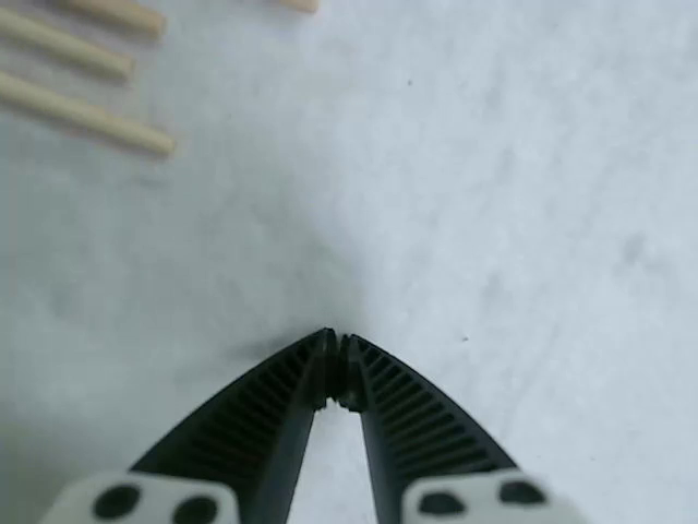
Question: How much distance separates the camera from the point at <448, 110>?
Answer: roughly 12.6 cm

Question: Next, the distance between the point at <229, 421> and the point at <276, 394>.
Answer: roughly 1.2 cm

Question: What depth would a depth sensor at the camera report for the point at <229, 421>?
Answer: roughly 9.5 cm

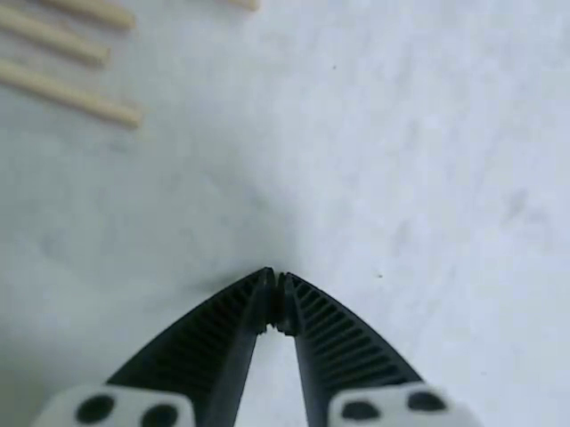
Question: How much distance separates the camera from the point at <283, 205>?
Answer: roughly 13.1 cm

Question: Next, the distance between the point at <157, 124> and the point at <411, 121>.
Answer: roughly 7.9 cm

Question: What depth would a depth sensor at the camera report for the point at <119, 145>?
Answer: roughly 12.1 cm

